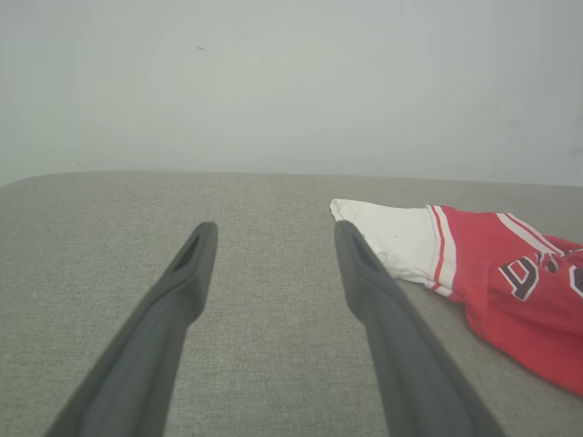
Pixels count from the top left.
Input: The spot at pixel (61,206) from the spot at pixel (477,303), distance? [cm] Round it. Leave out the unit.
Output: 44
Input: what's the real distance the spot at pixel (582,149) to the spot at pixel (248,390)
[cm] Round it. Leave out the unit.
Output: 91
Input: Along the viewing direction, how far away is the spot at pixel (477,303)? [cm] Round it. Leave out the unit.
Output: 23
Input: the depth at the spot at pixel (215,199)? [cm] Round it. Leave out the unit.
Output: 38
